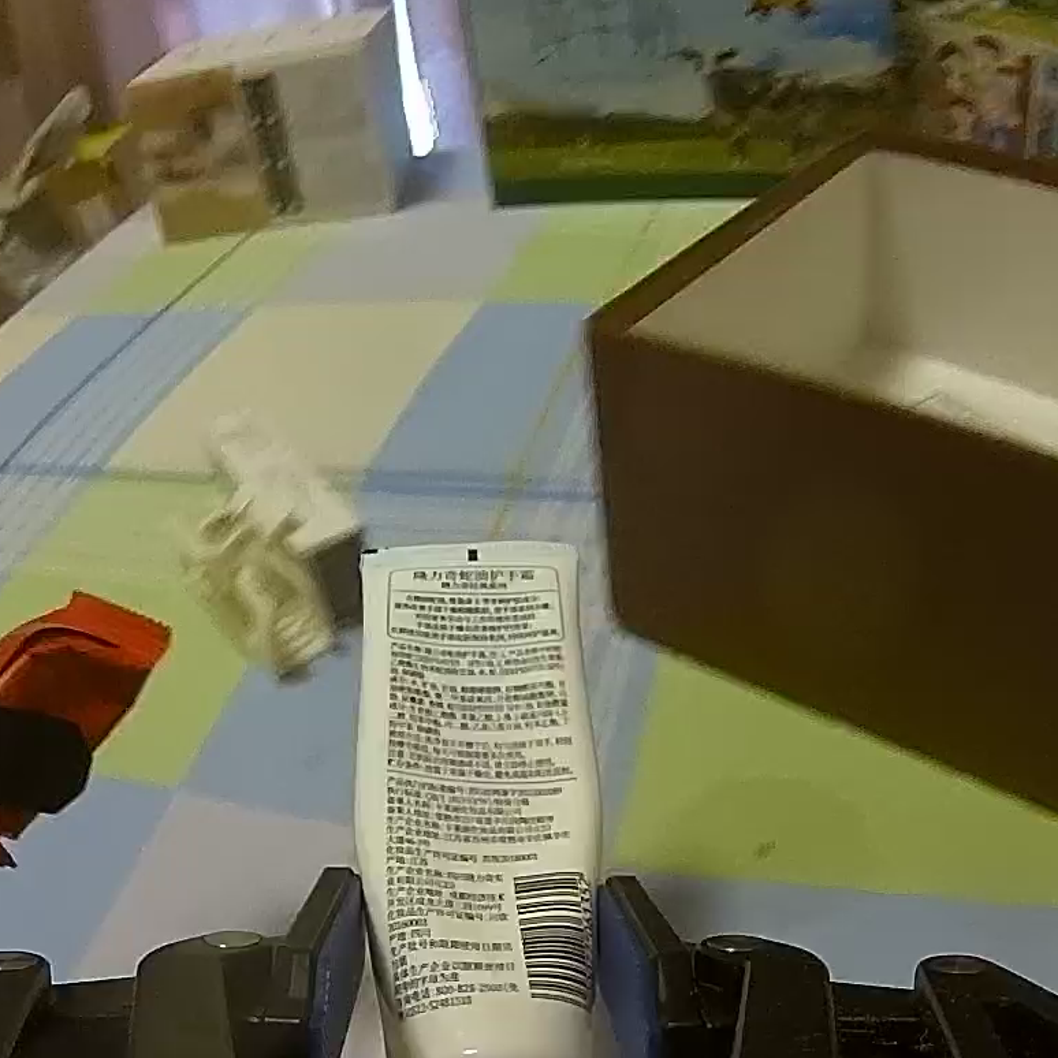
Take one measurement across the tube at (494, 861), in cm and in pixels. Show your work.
True size ≈ 3.5 cm
Edges: (355, 867), (600, 857)
Apparent size = √((600 − 355)² + (867 − 857)²) = 245 px
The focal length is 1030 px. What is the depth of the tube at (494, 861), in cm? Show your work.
Depth = focal length × true size ÷ apparent size = 1030 × 3.5 ÷ 245 = 14.7 cm
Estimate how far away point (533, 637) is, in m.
0.18
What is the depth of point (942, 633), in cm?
26.4
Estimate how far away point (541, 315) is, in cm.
54.0
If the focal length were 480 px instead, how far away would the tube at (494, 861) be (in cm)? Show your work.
Depth = focal length × true size ÷ apparent size = 480 × 3.5 ÷ 245 = 6.9 cm
